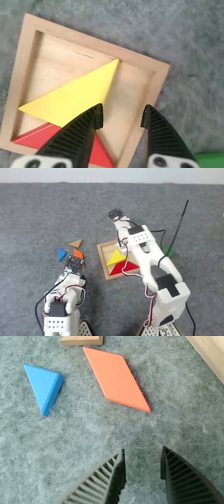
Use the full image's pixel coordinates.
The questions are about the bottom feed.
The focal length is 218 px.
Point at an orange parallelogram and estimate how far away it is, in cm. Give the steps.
Location: (115, 378)
Endpoints: (101, 388), (131, 371)
Span in pixels = √((131 − 101)² + (388 − 371)²) = 34 px
Actual span ≈ 2.7 cm
Depth = focal length × actual span ÷ span in pixels = 218 × 2.7 ÷ 34 = 17.3 cm
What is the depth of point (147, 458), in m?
0.161
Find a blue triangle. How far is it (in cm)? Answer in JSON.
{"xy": [43, 385], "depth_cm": 17.7}
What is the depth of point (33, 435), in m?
0.174
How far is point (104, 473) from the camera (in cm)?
10.6
